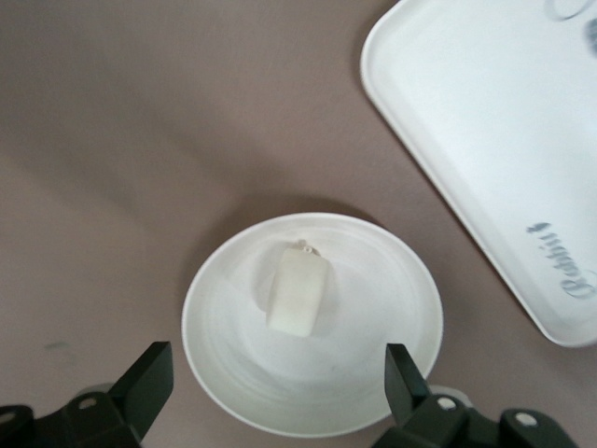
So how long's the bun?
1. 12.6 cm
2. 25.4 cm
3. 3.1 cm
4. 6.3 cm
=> 4
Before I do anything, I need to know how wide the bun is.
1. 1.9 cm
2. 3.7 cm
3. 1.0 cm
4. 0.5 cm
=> 2
